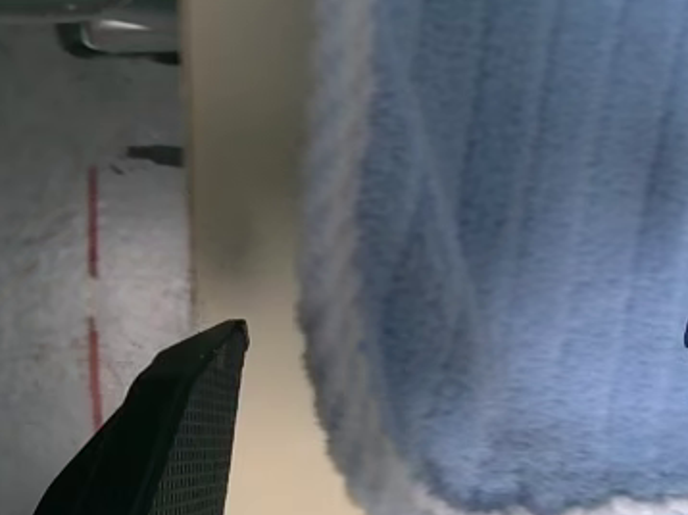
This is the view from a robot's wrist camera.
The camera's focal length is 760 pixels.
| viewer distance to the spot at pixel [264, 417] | 6.0 inches |
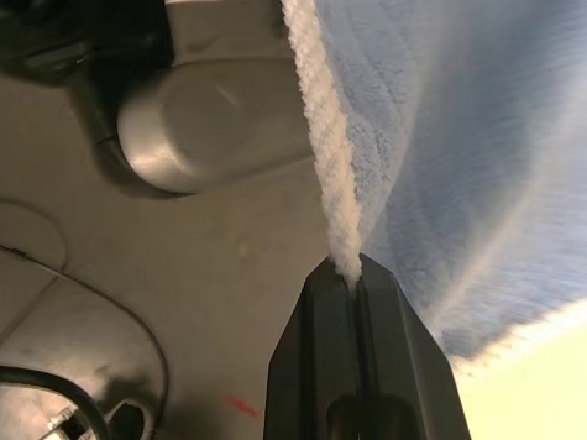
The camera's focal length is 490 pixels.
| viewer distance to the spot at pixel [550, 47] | 7.0 inches |
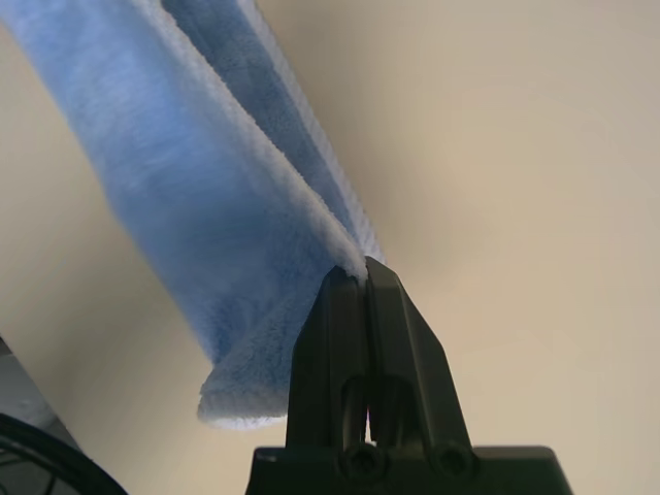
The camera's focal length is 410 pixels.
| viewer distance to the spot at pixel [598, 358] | 8.4 inches |
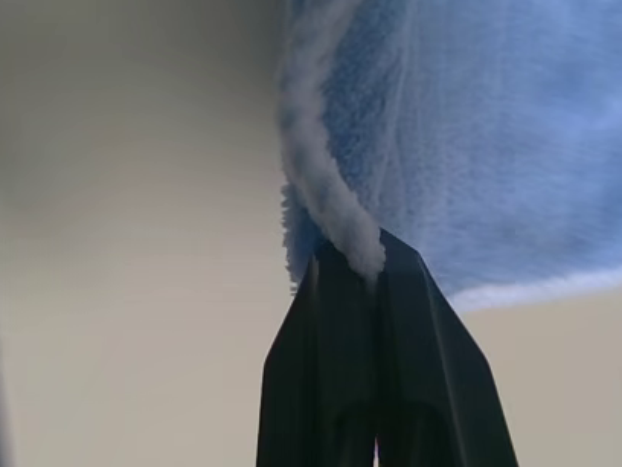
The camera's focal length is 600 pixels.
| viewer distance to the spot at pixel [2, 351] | 7.0 inches |
